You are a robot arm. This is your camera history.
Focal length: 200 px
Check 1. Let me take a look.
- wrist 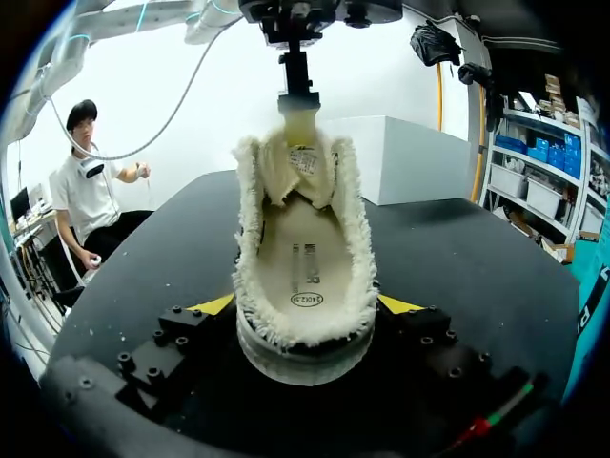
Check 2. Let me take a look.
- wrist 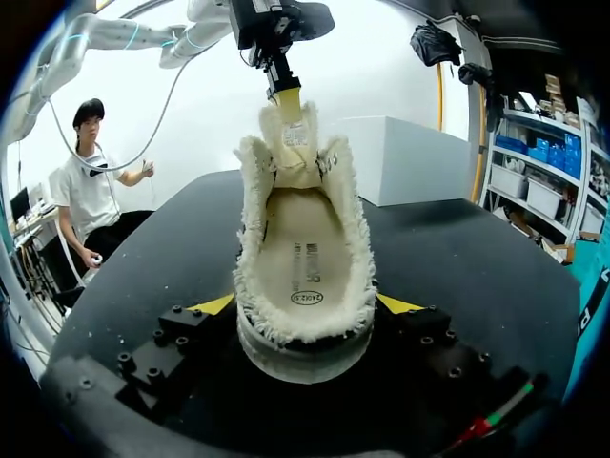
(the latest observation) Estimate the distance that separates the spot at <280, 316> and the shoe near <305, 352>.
18 millimeters

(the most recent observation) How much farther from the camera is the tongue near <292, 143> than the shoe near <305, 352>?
107 millimeters

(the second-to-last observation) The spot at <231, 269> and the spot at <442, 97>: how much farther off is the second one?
778 millimeters

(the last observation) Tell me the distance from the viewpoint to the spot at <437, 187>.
331 millimeters

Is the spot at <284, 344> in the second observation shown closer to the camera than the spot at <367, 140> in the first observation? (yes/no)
yes

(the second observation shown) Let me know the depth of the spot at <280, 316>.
74 millimeters

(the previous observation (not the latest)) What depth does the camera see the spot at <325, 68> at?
1041 millimeters

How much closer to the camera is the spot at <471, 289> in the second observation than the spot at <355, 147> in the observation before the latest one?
209 millimeters

